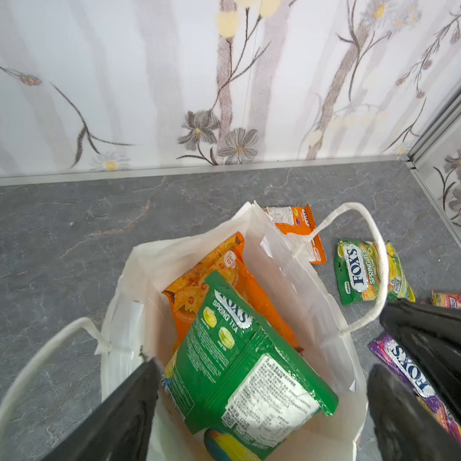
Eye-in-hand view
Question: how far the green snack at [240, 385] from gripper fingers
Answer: approximately 0.144 metres

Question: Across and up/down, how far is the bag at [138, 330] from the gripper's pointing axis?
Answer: left: 0.092 metres / down: 0.063 metres

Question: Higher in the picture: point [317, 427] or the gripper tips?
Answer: the gripper tips

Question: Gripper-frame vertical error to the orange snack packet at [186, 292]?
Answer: down: 0.118 metres

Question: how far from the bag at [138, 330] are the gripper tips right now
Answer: approximately 0.138 metres

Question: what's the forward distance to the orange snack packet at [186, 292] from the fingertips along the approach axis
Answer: approximately 0.188 metres

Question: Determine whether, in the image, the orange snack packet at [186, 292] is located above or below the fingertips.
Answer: above

